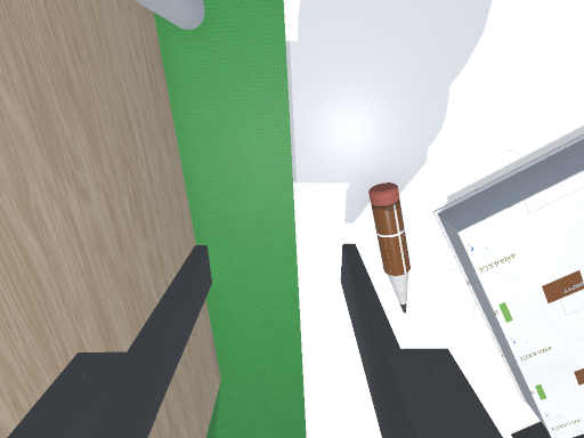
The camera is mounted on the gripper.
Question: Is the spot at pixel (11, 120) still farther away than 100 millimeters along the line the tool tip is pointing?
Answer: Yes

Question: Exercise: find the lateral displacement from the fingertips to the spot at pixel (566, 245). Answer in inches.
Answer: Right by 5.7 inches

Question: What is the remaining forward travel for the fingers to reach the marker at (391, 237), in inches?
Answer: 1.0 inches

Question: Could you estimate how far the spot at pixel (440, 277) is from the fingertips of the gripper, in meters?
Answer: 0.116 meters

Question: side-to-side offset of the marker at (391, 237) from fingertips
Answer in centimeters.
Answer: Right by 6.3 centimeters

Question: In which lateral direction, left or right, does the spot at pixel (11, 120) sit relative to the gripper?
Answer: Left

